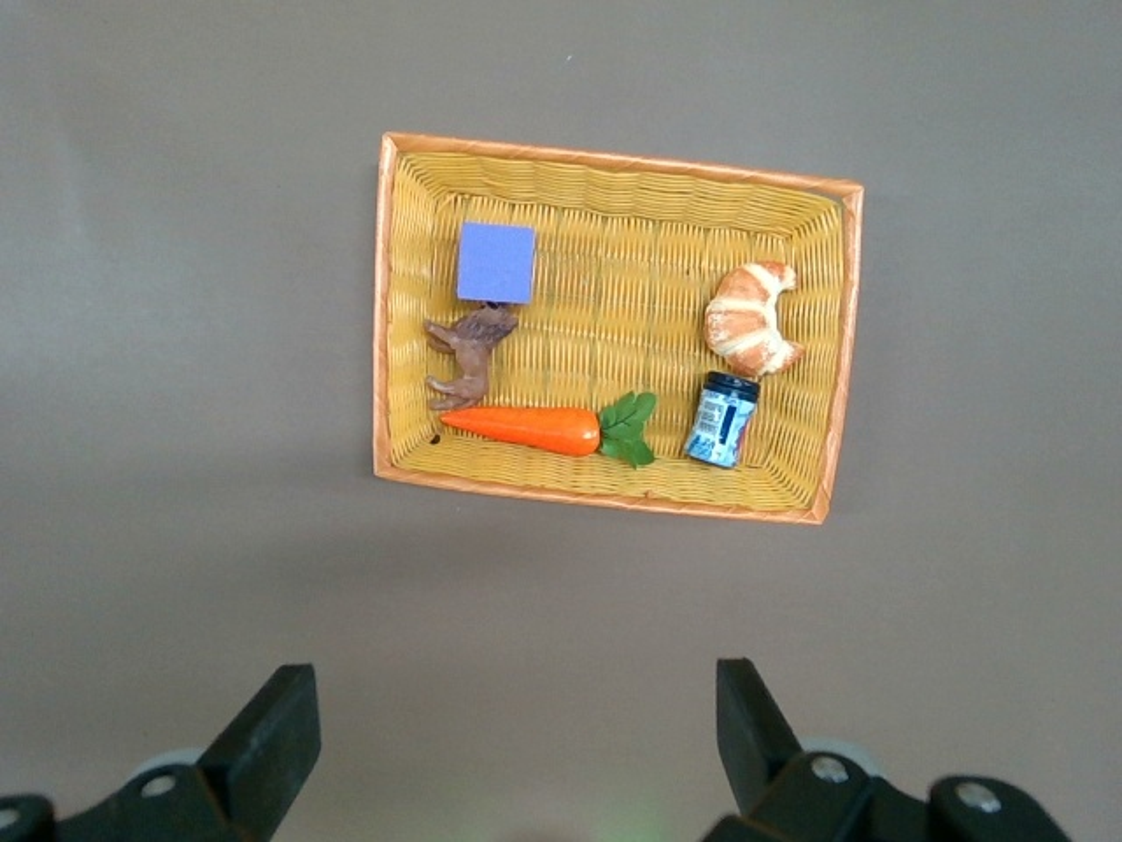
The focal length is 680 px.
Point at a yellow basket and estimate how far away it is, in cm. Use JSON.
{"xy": [640, 235], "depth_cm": 60.3}
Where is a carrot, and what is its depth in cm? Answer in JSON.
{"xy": [567, 430], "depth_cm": 59.7}
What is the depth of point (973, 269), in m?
0.61
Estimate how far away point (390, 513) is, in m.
0.64
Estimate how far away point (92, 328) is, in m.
0.61
